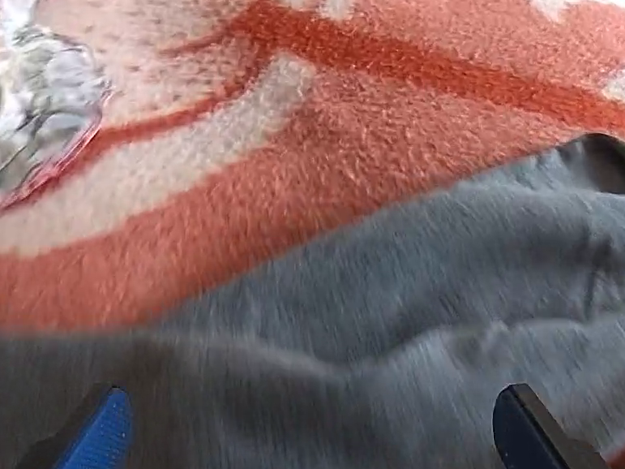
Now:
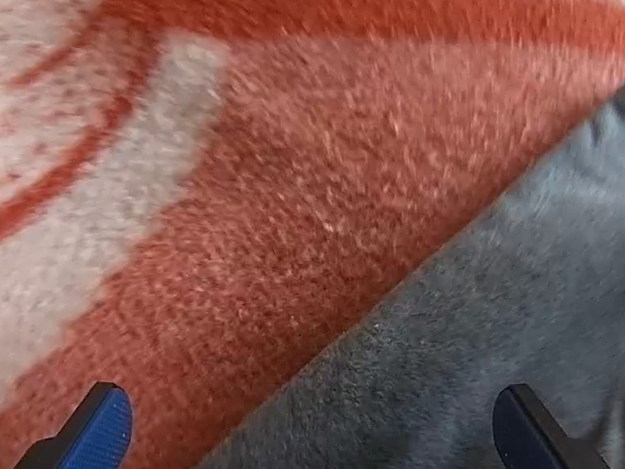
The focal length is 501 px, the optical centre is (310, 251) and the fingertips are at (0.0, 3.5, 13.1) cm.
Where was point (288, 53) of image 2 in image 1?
[353, 80]
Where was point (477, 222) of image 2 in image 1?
[440, 188]
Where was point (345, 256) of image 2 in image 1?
[357, 197]
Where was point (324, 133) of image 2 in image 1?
[363, 129]
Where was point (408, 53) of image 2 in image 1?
[429, 96]
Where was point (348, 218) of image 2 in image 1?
[365, 177]
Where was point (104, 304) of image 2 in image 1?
[200, 189]
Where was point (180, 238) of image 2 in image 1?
[258, 166]
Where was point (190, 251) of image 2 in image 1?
[263, 174]
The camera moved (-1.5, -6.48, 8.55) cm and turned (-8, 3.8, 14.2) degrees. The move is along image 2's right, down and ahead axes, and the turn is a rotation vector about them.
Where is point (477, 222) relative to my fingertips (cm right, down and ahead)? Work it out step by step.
Same point in image 1: (440, 188)
Lens distortion: small
Without the rotation = (440, 188) rotated by (8, -3.8, -14.2) degrees = (381, 90)
Disparity in y = 90 - 222 = -132 px
Pixels from centre = 90 - 251 = -161 px
Depth = (focal length × move down - pixels from centre × move ahead) / disparity = (501 × (-6.48) - (-161) × 8.55) / (-132) = (-3246.48 - (-1376.55)) / (-132) = -1869.93 / (-132) = 14.2 cm
Right of the camera ≈ 4.9 cm
Down from the camera ≈ -0.9 cm
From the fingertips = (right, down, depth) - fingertips = (4.9, -0.9, 14.2) - (0.0, 3.5, 13.1) = (4.9, -4.4, 1.1) cm
Is that point where the fingertips would close? no
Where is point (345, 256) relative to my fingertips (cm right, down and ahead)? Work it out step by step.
Same point in image 1: (357, 197)
Lens distortion: small
Without the rotation = (357, 197) rotated by (8, -3.8, -14.2) degrees = (301, 120)
Disparity in y = 120 - 256 = -136 px
Pixels from centre = 120 - 251 = -131 px
Depth = (focal length × move down - pixels from centre × move ahead) / disparity = (501 × (-6.48) - (-131) × 8.55) / (-136) = (-3246.48 - (-1120.05)) / (-136) = -2126.43 / (-136) = 15.6 cm
Right of the camera = (x - centre x) × depth / focal length = (345 - 310) × 15.6 / 501 = 1.1 cm
Down from the camera = (y - centre y) × depth / focal length = (256 - 251) × 15.6 / 501 = 0.2 cm
From the fingertips = (right, down, depth) - fingertips = (1.1, 0.2, 15.6) - (0.0, 3.5, 13.1) = (1.1, -3.3, 2.5) cm
Is that point where the fingertips would close? no
